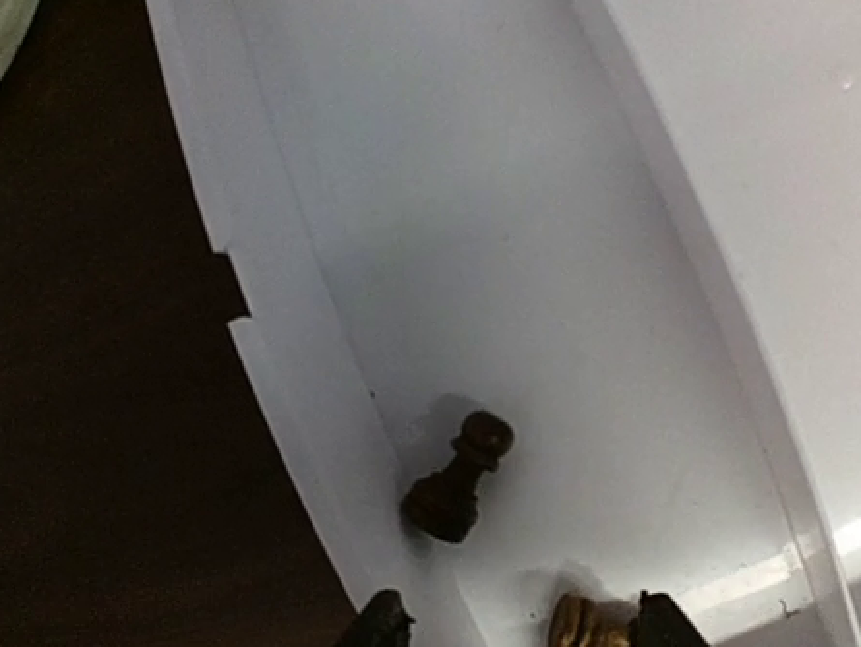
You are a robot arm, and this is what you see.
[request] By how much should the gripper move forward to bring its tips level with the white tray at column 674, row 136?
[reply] ~75 mm
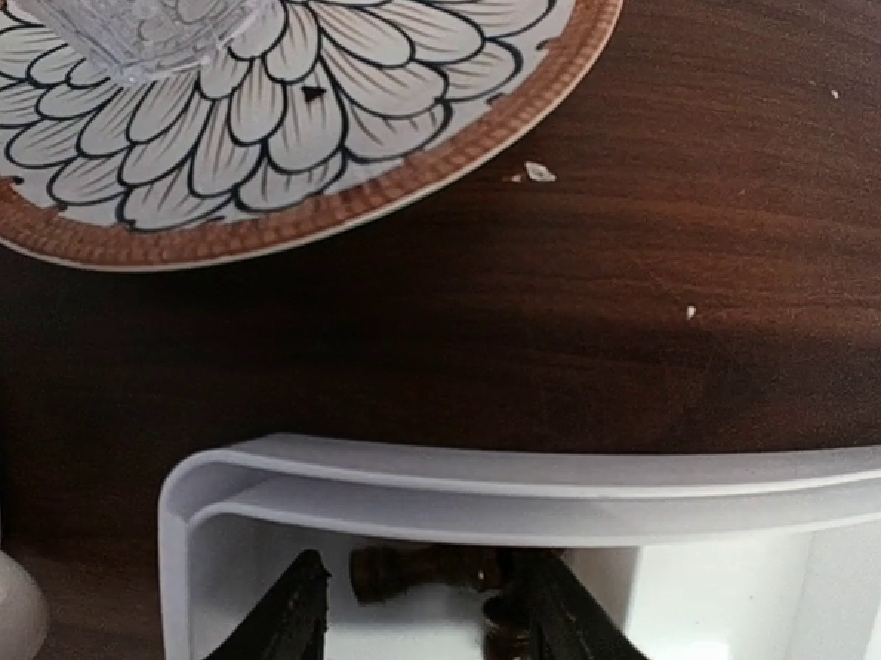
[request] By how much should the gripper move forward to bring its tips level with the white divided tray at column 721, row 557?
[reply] ~10 mm
